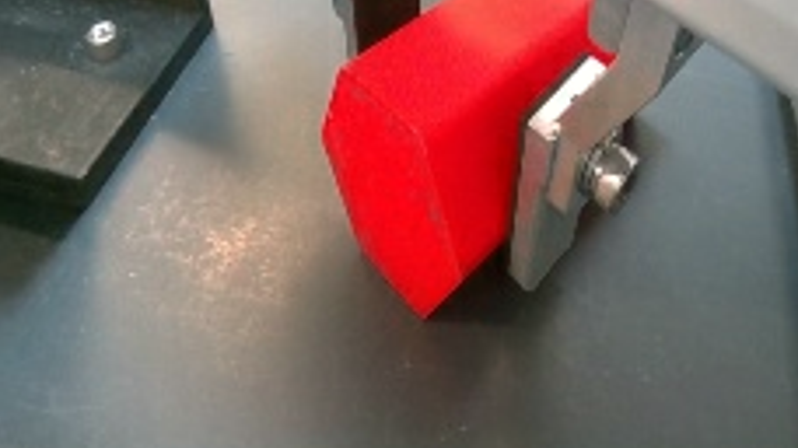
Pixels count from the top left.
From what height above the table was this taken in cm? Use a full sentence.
The lens's height over the table is 11.5cm.

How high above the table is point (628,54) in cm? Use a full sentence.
Measured up from the table, point (628,54) is at 5.5cm.

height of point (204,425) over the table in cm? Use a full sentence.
Relative to the table, the height of point (204,425) is 0.0cm.

